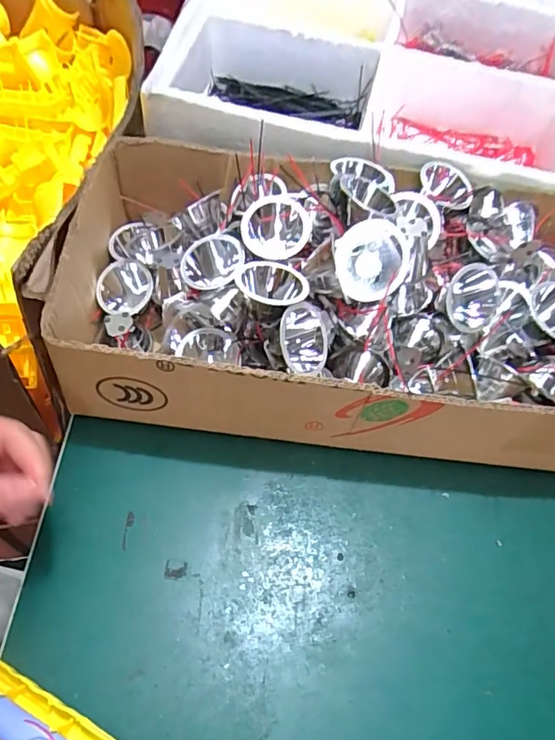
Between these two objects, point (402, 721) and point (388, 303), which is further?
point (388, 303)

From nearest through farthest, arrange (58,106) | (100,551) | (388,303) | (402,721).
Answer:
1. (402,721)
2. (100,551)
3. (388,303)
4. (58,106)

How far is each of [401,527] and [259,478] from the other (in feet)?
0.35

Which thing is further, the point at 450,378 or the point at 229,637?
the point at 450,378

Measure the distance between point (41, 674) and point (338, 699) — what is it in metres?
0.18

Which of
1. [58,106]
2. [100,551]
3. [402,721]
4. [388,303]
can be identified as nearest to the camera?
[402,721]

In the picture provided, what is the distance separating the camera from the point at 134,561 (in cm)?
30.5

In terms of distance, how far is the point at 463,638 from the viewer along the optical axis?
0.30m

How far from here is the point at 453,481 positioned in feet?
1.23

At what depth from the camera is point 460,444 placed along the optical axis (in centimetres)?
36.3

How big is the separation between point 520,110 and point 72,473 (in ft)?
1.76

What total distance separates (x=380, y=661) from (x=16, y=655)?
22.7cm

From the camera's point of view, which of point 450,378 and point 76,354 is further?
point 450,378

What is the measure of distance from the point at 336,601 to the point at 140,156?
373 millimetres

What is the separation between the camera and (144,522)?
0.32m

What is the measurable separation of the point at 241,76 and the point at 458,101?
0.701 ft

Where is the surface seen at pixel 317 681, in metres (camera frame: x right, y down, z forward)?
(0.026, 0.194, 0.272)

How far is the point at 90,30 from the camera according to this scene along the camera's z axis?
744 millimetres

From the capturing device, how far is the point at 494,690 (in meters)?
0.28

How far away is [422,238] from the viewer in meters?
0.37

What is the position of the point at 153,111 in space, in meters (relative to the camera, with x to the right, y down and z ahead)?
(-0.107, -0.198, 0.488)

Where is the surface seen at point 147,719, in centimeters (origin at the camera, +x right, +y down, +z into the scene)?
(-7.5, 20.5, 24.3)

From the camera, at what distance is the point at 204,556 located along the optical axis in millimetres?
313
